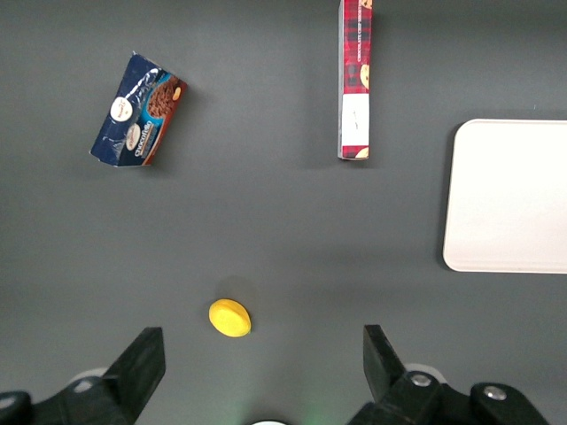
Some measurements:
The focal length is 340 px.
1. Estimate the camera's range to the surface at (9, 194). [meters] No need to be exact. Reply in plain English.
Looking through the camera, the surface at (9, 194) is about 0.61 m away.
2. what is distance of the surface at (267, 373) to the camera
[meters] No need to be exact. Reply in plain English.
The range from the camera to the surface at (267, 373) is 0.67 m.
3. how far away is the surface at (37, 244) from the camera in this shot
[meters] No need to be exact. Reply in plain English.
From the lens, the surface at (37, 244) is about 0.63 m away.
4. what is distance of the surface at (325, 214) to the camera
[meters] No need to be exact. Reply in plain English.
Along the camera's viewing axis, the surface at (325, 214) is 0.61 m out.
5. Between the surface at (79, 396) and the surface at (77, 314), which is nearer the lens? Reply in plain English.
Comparing the surface at (77, 314) and the surface at (79, 396), the smaller distance from the camera belongs to the surface at (79, 396).
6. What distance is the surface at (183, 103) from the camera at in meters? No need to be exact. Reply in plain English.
The surface at (183, 103) lies at roughly 0.58 m from the camera.
